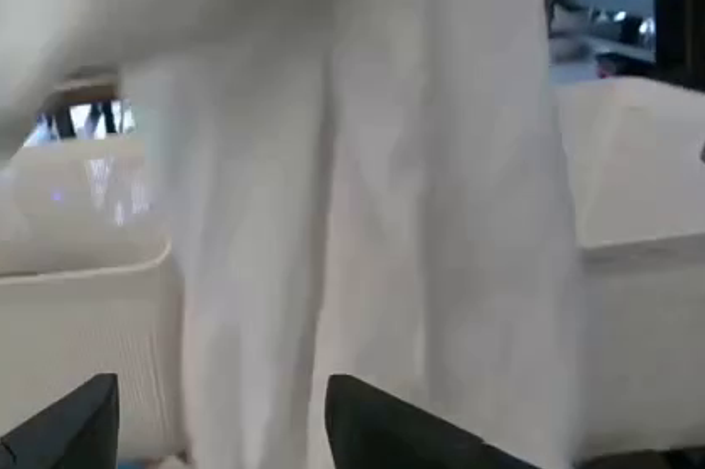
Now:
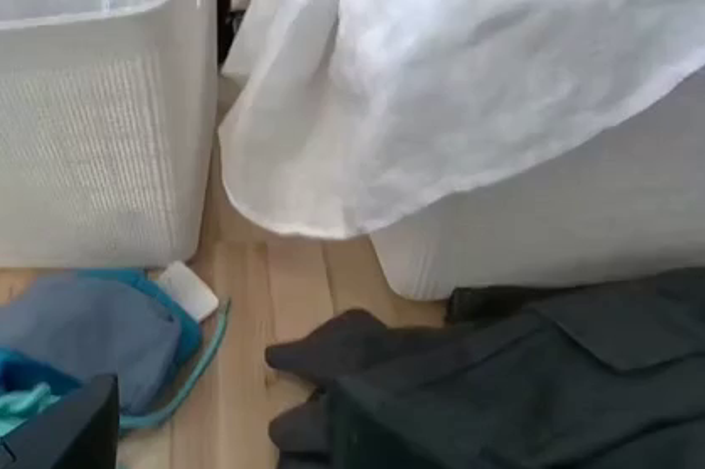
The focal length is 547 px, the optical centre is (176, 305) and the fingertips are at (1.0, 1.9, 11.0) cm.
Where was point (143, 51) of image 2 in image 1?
[149, 298]
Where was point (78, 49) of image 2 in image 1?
[97, 295]
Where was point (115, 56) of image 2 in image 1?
[128, 301]
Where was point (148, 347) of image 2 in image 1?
out of view
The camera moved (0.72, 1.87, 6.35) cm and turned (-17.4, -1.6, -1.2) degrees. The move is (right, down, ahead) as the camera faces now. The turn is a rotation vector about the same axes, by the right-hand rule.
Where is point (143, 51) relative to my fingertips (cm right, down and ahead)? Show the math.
Same point in image 1: (149, 298)
Lens distortion: small
Without the rotation = (149, 298) rotated by (17.4, 1.6, 1.2) degrees = (165, 126)
Shift in y = 126 − 51 = 75 px
Pixels from centre = 126 − 305 = -179 px
Depth = (focal length × move down − pixels from centre × move ahead) ÷ shift = (547 × 1.87 − (-179) × 6.35) ÷ 75 = (1022.89 − (-1136.65)) ÷ 75 = 2159.54 ÷ 75 = 28.8 cm
Right of the camera = (x − centre x) × depth ÷ focal length = (143 − 176) × 28.8 ÷ 547 = -1.7 cm
Down from the camera = (y − centre y) × depth ÷ focal length = (51 − 305) × 28.8 ÷ 547 = -13.4 cm
Offset = (right, down, depth) − fingertips = (-1.7, -13.4, 28.8) − (1.0, 1.9, 11.0) = (-2.7, -15.3, 17.8) cm
Would closing now pinch that exact spot? no
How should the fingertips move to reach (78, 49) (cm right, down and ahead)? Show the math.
Same point in image 1: (97, 295)
Lens distortion: small
Without the rotation = (97, 295) rotated by (17.4, 1.6, 1.2) degrees = (111, 121)
Shift in y = 121 − 49 = 72 px
Pixels from centre = 121 − 305 = -184 px
Depth = (focal length × move down − pixels from centre × move ahead) ÷ shift = (547 × 1.87 − (-184) × 6.35) ÷ 72 = (1022.89 − (-1168.4)) ÷ 72 = 2191.29 ÷ 72 = 30.4 cm
Right of the camera ≈ -5.5 cm
Down from the camera ≈ -14.4 cm
Offset = (right, down, depth) − fingertips = (-5.5, -14.4, 30.4) − (1.0, 1.9, 11.0) = (-6.5, -16.3, 19.4) cm
Would closing now pinch that exact spot? no
